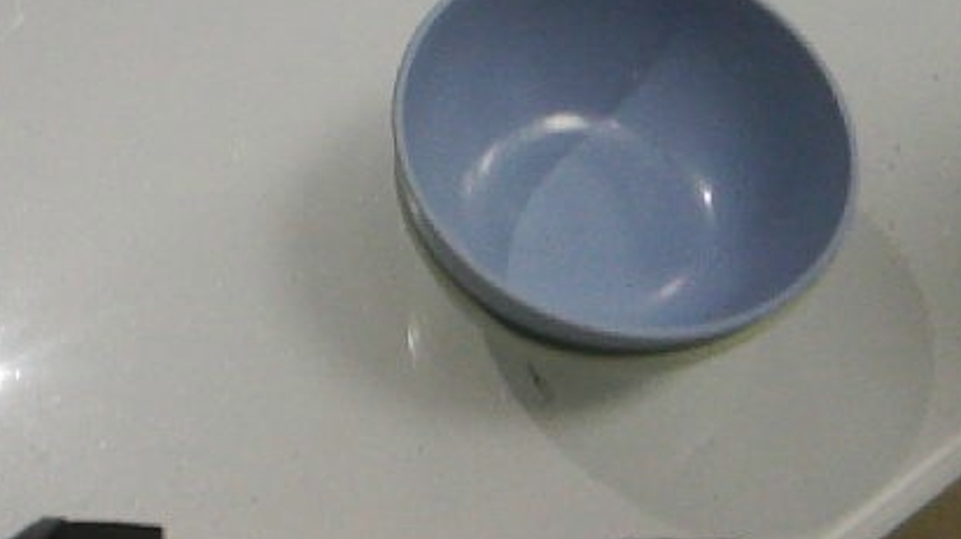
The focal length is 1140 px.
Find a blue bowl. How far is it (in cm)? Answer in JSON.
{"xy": [626, 143], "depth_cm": 38.7}
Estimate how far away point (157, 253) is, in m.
0.40
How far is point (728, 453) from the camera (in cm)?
35.8
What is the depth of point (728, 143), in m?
0.37
